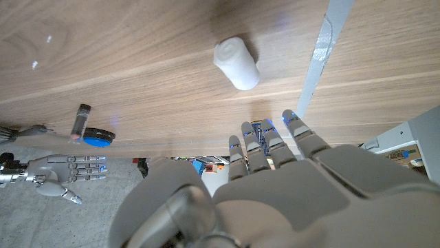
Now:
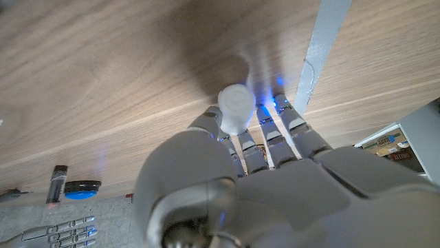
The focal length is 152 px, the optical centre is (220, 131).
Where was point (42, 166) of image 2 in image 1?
[70, 102]
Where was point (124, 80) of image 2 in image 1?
[159, 9]
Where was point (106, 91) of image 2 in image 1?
[141, 20]
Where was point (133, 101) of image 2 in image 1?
[161, 37]
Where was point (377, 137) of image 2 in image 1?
[390, 151]
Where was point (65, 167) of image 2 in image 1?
[89, 107]
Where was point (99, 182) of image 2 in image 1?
[113, 135]
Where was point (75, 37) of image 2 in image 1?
out of view
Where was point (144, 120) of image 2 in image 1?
[167, 63]
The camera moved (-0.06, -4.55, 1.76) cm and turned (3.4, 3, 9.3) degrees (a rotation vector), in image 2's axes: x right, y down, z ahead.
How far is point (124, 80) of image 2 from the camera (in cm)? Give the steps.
Match in image 1: (159, 9)
Lens distortion: small, but non-square pixels can throw off triangulation
Depth ~ 12.5 cm
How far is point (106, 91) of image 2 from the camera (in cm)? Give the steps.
Match in image 1: (141, 20)
Lens distortion: small, but non-square pixels can throw off triangulation
Depth ~ 13.4 cm
